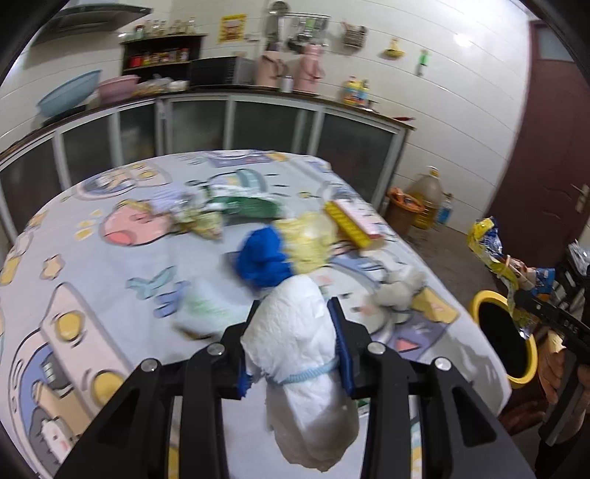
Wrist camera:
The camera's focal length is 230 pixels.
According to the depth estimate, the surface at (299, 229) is 0.33 metres from the camera.
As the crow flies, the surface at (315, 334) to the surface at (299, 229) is 0.26 metres.
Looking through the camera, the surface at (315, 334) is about 0.08 metres away.
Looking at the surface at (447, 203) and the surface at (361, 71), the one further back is the surface at (447, 203).
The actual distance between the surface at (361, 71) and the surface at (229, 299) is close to 1.86 metres.
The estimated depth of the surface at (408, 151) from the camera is 1.57 metres.
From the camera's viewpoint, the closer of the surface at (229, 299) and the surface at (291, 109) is the surface at (229, 299).
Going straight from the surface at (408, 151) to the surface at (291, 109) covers 1.05 metres.
